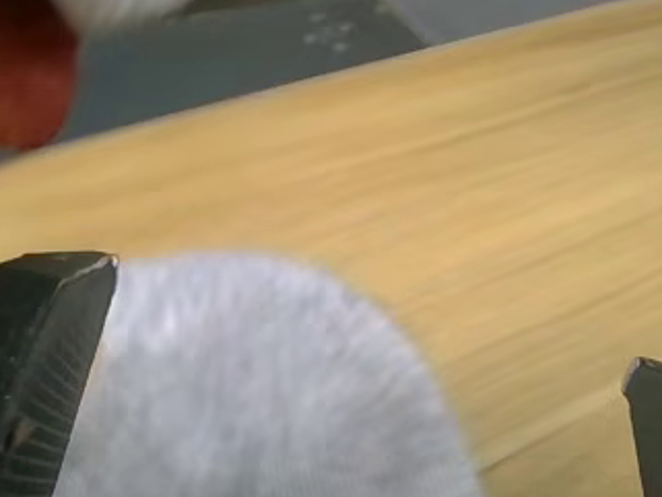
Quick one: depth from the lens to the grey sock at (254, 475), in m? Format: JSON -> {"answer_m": 0.143}
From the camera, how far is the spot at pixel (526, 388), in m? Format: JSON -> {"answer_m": 0.166}
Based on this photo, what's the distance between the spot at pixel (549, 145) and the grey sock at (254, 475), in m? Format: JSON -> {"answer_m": 0.116}
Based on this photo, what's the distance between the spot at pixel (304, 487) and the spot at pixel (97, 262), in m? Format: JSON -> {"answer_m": 0.067}
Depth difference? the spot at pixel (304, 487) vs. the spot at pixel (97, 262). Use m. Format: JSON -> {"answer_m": 0.048}
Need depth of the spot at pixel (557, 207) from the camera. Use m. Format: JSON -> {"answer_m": 0.196}
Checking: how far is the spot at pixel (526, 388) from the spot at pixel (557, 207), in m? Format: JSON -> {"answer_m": 0.051}
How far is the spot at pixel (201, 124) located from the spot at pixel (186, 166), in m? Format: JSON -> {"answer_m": 0.013}
